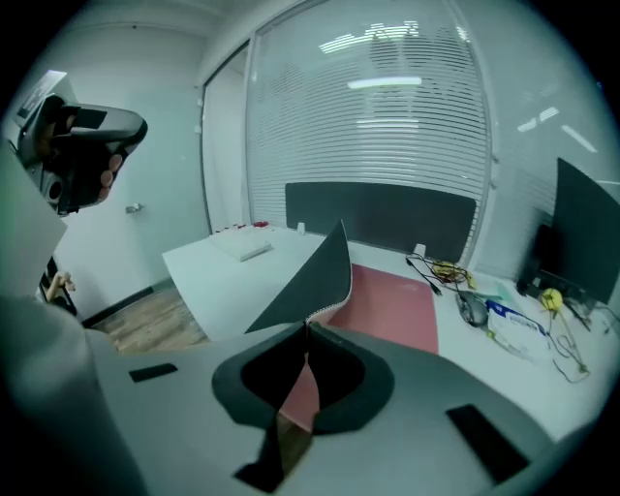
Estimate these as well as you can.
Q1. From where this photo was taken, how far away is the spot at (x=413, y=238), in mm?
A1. It's 464mm away.

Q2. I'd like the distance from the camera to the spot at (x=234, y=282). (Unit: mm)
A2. Looks like 355mm.

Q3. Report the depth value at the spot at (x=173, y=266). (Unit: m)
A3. Roughly 0.414m from the viewpoint.

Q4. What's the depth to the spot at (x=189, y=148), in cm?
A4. Close to 106.6cm.

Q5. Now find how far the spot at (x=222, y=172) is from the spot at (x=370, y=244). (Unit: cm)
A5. It's about 203.9cm.

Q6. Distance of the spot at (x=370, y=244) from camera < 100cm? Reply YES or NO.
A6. YES

